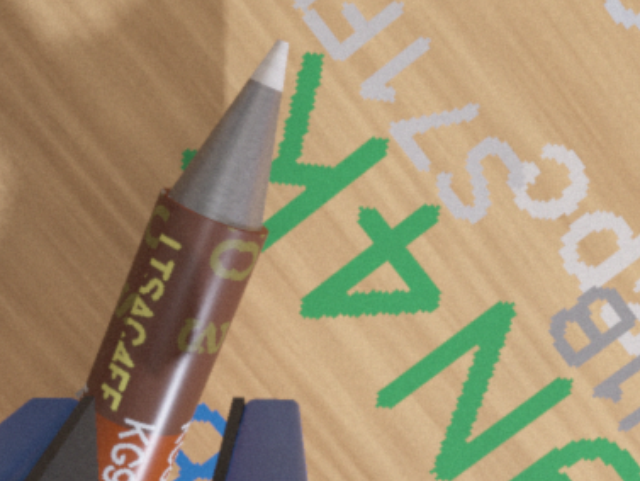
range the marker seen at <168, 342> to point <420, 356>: 40 millimeters
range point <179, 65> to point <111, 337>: 40 millimeters
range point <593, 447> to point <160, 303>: 72 millimeters
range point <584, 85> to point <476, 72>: 16 millimeters
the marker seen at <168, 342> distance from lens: 116 millimeters
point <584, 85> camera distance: 126 millimeters
